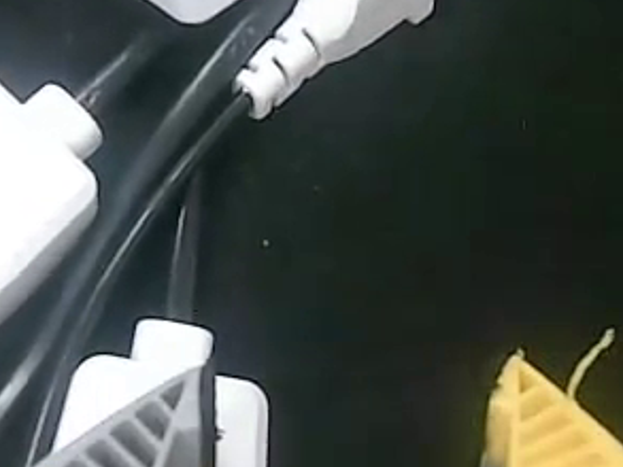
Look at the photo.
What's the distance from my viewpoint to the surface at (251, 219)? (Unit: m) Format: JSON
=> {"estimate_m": 0.160}
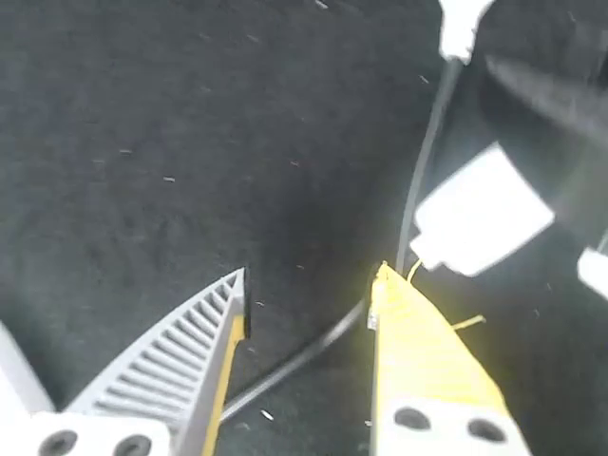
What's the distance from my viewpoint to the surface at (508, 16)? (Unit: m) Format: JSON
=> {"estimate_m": 0.172}
